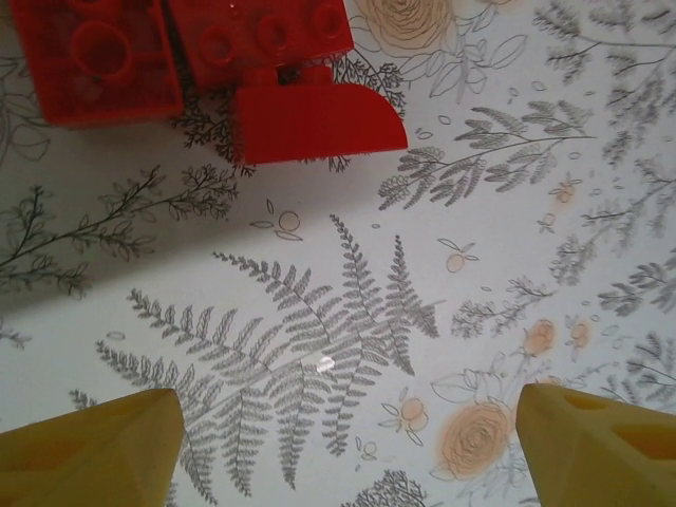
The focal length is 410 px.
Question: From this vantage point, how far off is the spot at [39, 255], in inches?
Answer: It's roughly 4.8 inches from the lens.

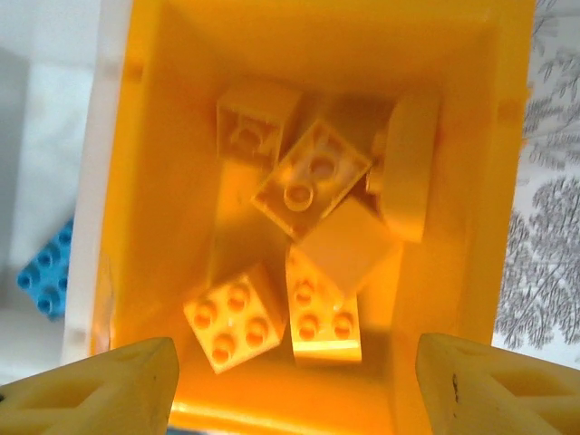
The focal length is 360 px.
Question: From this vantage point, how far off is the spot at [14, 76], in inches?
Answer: It's roughly 7.6 inches from the lens.

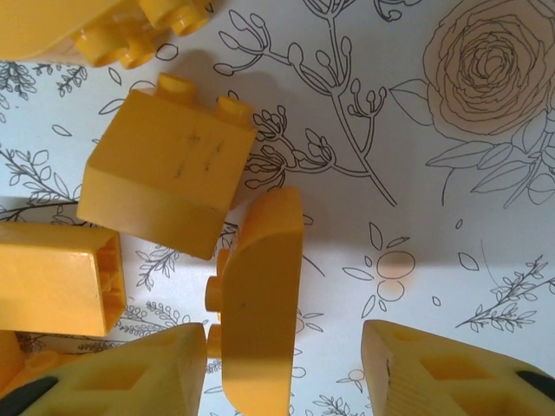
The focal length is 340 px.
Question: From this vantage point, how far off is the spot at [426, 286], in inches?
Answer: It's roughly 4.6 inches from the lens.

